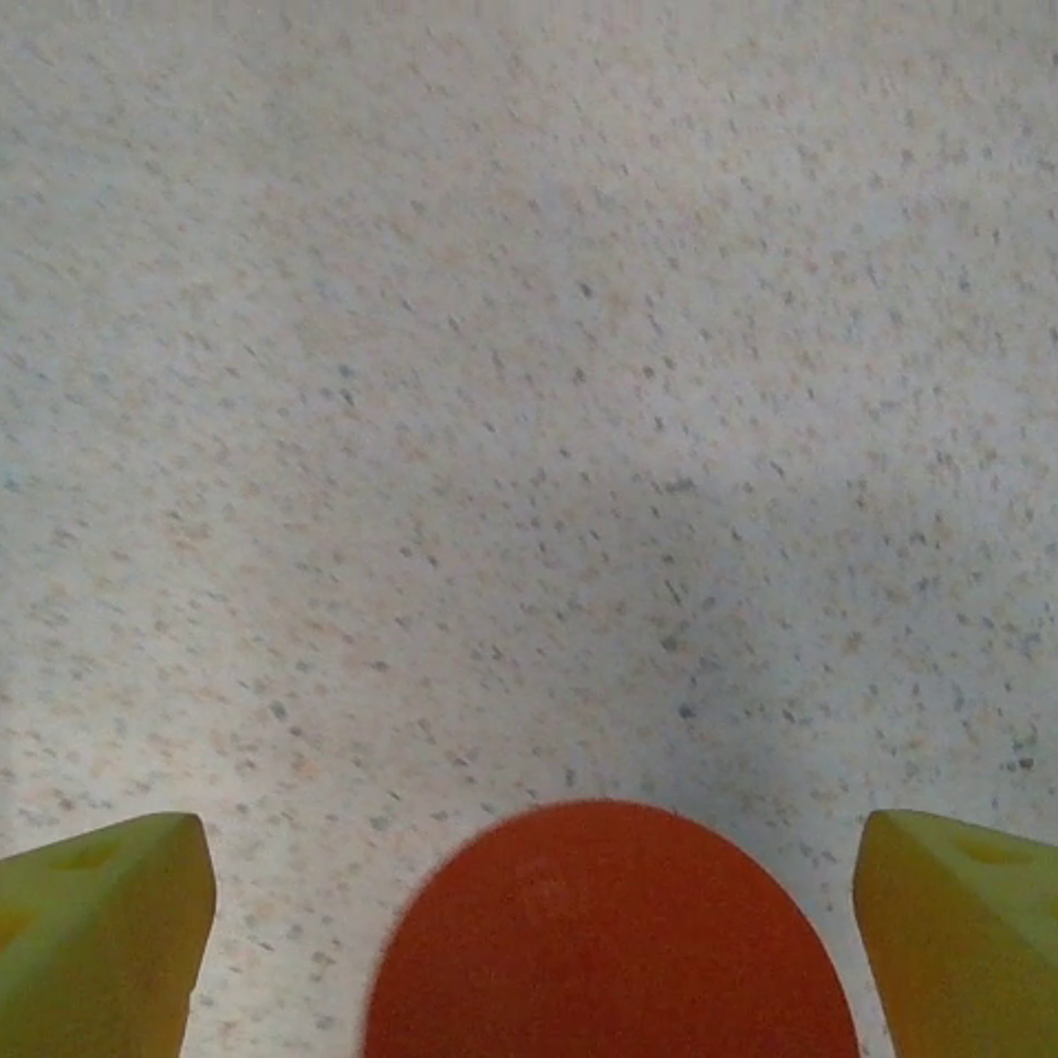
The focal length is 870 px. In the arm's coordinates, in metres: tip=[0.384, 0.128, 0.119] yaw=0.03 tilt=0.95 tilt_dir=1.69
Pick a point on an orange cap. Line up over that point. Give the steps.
Orange cap: at (596, 926)
Spot straight below the gripper: (531, 858)
Gap right in the image ≈ 0.007 m
Gap up in the image ≈ -0.006 m
Image right, in the arm's axes = (cos(yaw), sin(yaw)) = (cos(0.03), sin(0.03)) = (1.000, 0.030)
Image up, in the arm's axes = (-sin(yaw), cos(yaw)) = (-0.030, 1.000)
Move = gap right × image right + gap up × image up = 0.007 × (1.000, 0.030) + (-0.006) × (-0.030, 1.000) = (0.007, -0.006) m
Target = tip + move = (0.384, 0.128) + (0.007, -0.006) = (0.391, 0.122) m
Distance to move = √(0.007² + (-0.006)²) = 0.009 m
Lined up already (within 0.02 m)? 0.009 < 0.02, so yes
